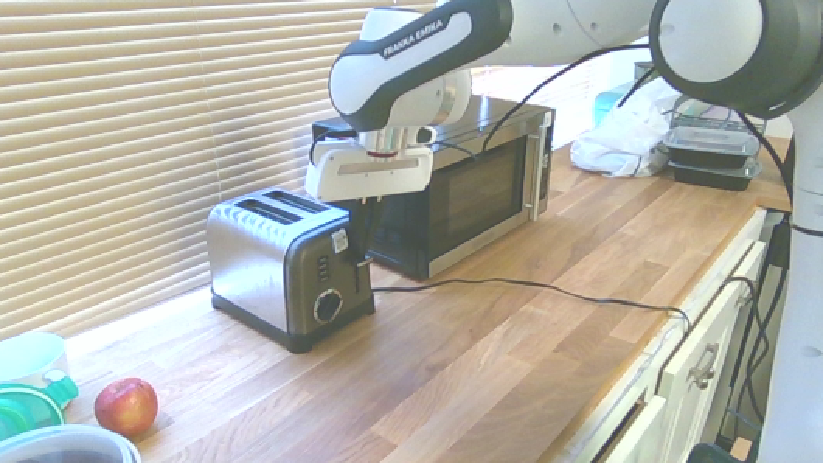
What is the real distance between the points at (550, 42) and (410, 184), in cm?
39.4
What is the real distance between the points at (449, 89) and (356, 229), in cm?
27.4
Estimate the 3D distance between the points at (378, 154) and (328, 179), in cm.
7.8
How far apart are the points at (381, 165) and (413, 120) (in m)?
0.158
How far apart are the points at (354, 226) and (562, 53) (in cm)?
43.6
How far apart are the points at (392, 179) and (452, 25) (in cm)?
33.7
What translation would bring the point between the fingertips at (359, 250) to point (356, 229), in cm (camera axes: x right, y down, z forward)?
-0.2, -3.1, -3.1
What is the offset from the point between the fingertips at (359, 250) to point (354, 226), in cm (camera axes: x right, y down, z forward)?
-0.4, -3.6, -3.0
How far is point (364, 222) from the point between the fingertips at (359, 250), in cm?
5.5
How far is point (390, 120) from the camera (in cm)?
71.7
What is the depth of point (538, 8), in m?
0.559
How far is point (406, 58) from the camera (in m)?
0.638
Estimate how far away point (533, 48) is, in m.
0.581
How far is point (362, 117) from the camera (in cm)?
69.9
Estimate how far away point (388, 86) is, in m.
0.660
